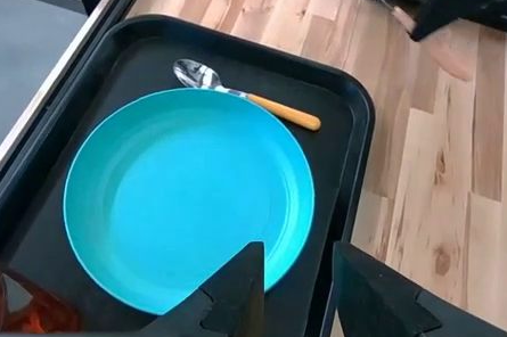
[request] Wrist camera view: which way, up or down, to aim the gripper at the spoon @ (196, 74)?
[reply] up
[request] Along the gripper's pointing direction, how far is the fingertip plane from the spoon @ (196, 74) in centimetres? A rough figure will do.
[reply] 39
[request] How far in the gripper's pointing direction does the tray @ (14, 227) lie beyond the fingertips in centimetres? A rough figure will do.
[reply] 24
[request] Is the plate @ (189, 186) beyond where the jaws end up after a 56 cm advance along their pointing direction?
[reply] No.
[request] You're trying to reach the plate. Move left or right?
[reply] left
